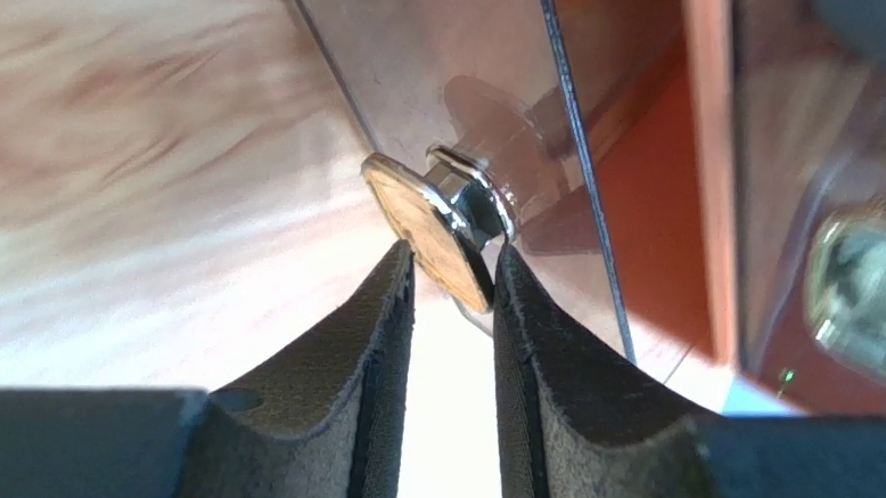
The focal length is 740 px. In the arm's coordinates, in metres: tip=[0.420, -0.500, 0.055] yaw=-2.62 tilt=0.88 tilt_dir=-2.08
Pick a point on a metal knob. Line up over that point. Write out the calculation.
Metal knob: pixel (441, 231)
Where the gripper would land: (334, 193)
Gap right in the picture ~ -0.010 m, after correcting for the viewing angle (in raw pixels, the point is right of the landing spot)
Gap up in the picture ~ 0.014 m, after correcting for the viewing angle (in raw pixels, the point is below the landing spot)
Picture right, in the arm's axes = (cos(yaw), sin(yaw)) = (cos(-2.62), sin(-2.62)) = (-0.867, -0.498)
Picture up, in the arm's axes = (-sin(yaw), cos(yaw)) = (0.498, -0.867)
Move = gap right * picture right + gap up * picture up = -0.010 * (-0.867, -0.498) + 0.014 * (0.498, -0.867) = (0.016, -0.007) m
New position = tip + move = (0.420, -0.500) + (0.016, -0.007) = (0.436, -0.507) m
Distance to move = sqrt(0.016**2 + (-0.007)**2) = 0.017 m
Lined up before the move (within 0.02 m)? 0.017 < 0.02, so yes
